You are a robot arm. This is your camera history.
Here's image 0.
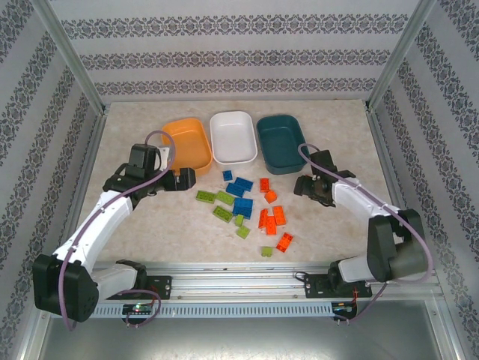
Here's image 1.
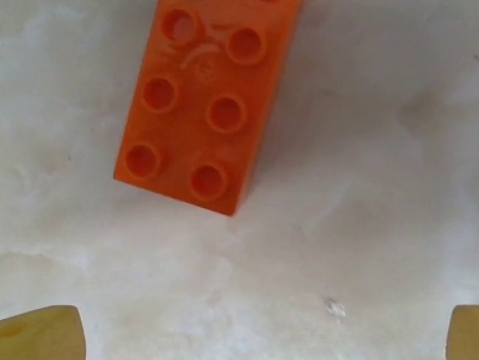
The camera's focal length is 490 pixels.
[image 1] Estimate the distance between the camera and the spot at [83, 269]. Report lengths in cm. approximately 14.6 cm
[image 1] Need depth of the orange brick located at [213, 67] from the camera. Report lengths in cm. approximately 10.9 cm
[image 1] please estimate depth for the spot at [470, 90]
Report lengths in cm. approximately 12.1 cm
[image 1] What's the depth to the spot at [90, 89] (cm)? approximately 13.8 cm
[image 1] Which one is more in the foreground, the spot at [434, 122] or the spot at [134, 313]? the spot at [434, 122]
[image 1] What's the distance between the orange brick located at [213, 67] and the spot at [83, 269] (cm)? approximately 7.4 cm
